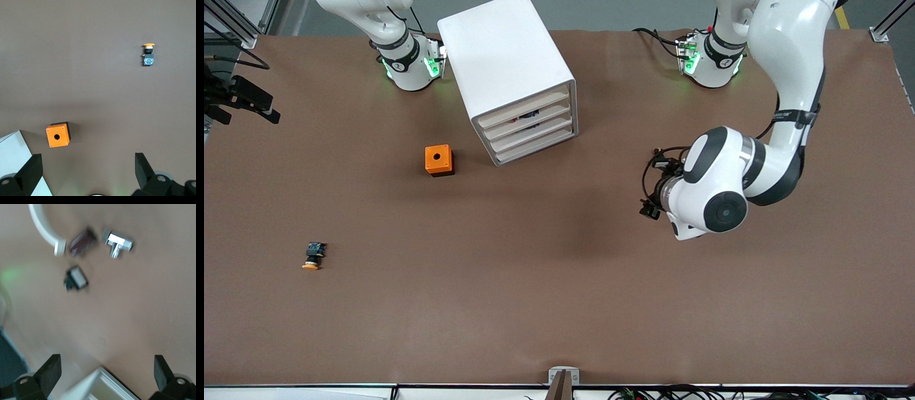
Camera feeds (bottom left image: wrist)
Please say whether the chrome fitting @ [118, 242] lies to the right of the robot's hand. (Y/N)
Y
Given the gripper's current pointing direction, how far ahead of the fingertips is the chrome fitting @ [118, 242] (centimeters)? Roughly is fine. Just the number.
13
